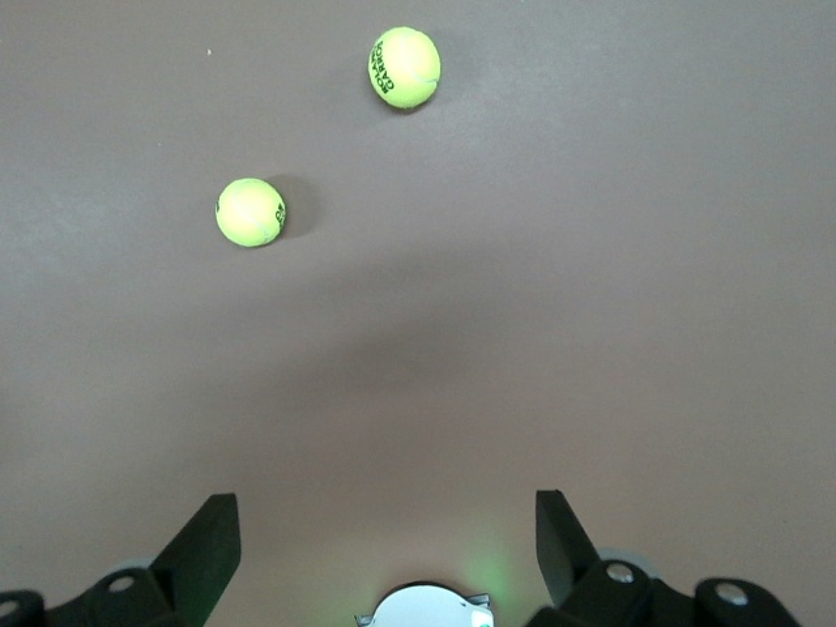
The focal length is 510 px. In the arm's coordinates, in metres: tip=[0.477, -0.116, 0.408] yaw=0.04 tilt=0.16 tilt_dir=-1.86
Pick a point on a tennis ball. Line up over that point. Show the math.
Tennis ball: pixel (405, 62)
Where the gripper would land: (426, 271)
Gap right in the picture ≈ -0.015 m
Gap up in the picture ≈ 0.202 m
Picture right, in the arm's axes = (cos(yaw), sin(yaw)) = (cos(0.04), sin(0.04)) = (0.999, 0.040)
Picture up, in the arm's axes = (-sin(yaw), cos(yaw)) = (-0.040, 0.999)
Move = gap right · picture right + gap up · picture up = -0.015 · (0.999, 0.040) + 0.202 · (-0.040, 0.999) = (-0.023, 0.201) m
Target = tip + move = (0.477, -0.116) + (-0.023, 0.201) = (0.454, 0.085) m
Distance to move = √((-0.023)² + 0.201²) = 0.202 m
Lined up before the move (within 0.02 m)? 0.202 ≥ 0.02, so no
